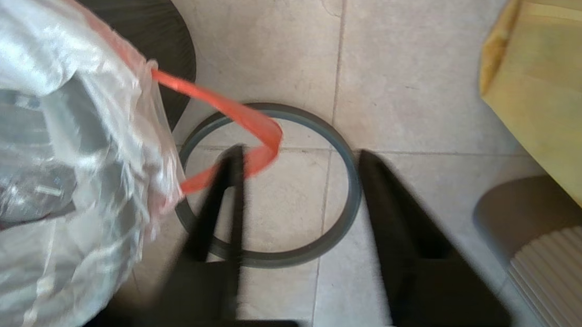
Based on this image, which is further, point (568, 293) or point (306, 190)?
point (306, 190)

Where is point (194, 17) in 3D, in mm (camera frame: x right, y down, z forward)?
(-100, -151, 345)

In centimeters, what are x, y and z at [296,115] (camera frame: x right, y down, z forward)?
(0.5, -5.5, 39.3)

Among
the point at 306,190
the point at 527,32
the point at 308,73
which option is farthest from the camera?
the point at 306,190

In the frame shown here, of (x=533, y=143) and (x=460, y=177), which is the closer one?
(x=533, y=143)

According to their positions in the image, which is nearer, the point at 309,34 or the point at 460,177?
the point at 309,34

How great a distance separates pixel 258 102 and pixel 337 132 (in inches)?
3.98

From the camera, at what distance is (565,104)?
291 millimetres

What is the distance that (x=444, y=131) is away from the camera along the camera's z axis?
0.41 m

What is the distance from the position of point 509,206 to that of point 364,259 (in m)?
0.21

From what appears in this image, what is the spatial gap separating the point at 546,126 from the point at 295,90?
243 millimetres

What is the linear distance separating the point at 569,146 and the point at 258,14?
0.31 metres

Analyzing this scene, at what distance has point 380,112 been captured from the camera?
40.0cm

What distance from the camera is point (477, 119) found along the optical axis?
1.328 ft

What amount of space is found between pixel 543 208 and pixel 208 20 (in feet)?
1.38

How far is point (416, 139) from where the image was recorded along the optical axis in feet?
1.37

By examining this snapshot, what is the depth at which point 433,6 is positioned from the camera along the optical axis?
1.121 ft

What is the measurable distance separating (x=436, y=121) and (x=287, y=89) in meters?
0.18

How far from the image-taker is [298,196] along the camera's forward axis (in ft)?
1.51

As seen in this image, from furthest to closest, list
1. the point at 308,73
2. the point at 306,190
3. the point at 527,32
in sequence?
the point at 306,190
the point at 308,73
the point at 527,32

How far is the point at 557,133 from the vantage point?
31.1 centimetres

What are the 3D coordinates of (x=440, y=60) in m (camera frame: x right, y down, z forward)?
(0.159, -0.111, 0.369)

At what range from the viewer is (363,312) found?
0.58 metres
